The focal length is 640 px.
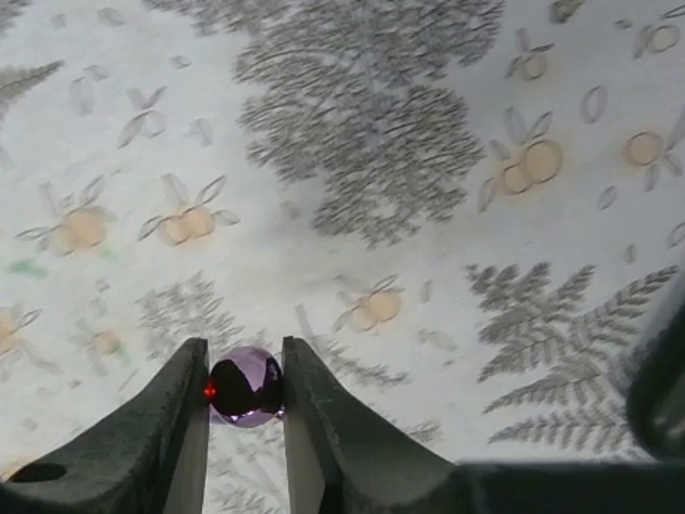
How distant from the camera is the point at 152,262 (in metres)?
0.195

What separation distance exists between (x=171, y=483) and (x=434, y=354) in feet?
0.456

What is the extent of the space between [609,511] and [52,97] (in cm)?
17.8

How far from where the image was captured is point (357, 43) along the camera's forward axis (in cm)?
16.5

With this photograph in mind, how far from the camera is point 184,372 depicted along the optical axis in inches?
4.44

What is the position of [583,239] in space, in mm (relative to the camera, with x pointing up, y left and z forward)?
(4, -64, 186)

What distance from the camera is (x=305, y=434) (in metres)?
0.094

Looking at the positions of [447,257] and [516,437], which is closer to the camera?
[447,257]

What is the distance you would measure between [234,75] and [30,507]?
5.77 inches

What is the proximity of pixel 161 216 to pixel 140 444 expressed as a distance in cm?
11.8

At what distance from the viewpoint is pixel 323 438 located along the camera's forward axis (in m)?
0.086

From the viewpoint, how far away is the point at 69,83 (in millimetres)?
171

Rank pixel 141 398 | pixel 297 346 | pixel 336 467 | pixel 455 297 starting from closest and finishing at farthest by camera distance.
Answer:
1. pixel 336 467
2. pixel 141 398
3. pixel 297 346
4. pixel 455 297

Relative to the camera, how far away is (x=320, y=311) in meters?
0.201

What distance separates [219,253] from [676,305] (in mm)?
131

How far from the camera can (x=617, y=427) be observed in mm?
214

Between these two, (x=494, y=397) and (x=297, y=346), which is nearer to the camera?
(x=297, y=346)

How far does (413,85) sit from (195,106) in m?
0.058

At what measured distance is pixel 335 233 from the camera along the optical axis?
7.41 inches

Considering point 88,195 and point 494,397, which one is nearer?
point 88,195

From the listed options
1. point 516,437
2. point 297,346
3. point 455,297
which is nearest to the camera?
point 297,346

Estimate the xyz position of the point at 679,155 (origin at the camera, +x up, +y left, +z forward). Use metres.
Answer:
(0.025, -0.083, 0.175)

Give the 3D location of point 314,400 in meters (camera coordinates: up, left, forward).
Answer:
(-0.022, 0.005, 0.100)
